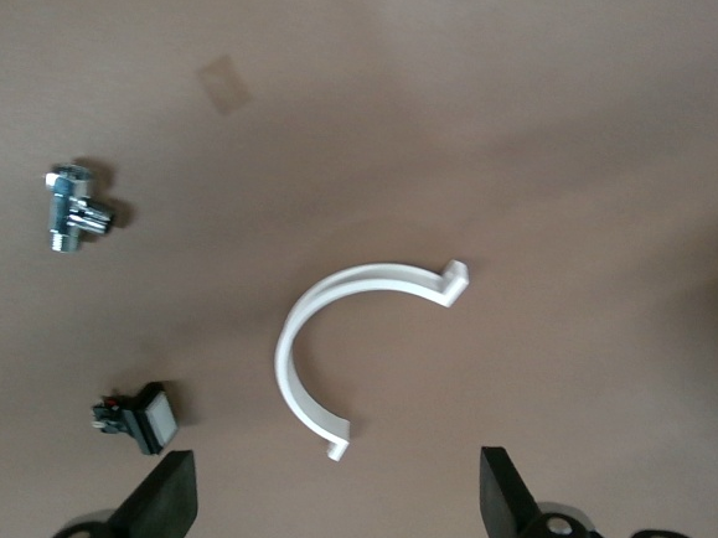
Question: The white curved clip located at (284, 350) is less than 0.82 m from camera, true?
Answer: Yes

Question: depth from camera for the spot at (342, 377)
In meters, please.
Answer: 0.388 m, roughly.

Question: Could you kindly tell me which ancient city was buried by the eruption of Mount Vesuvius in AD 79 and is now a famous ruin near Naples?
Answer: Pompeii

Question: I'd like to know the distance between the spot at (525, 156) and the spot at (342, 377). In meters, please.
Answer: They're about 0.216 m apart.

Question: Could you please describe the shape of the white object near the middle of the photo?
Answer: It is curved like a letter C, with short bent ends.

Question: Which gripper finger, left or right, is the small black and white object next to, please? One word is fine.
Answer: Left

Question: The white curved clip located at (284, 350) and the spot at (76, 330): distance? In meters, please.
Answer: Roughly 0.165 m.

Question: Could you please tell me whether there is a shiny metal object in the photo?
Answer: Yes, there is.

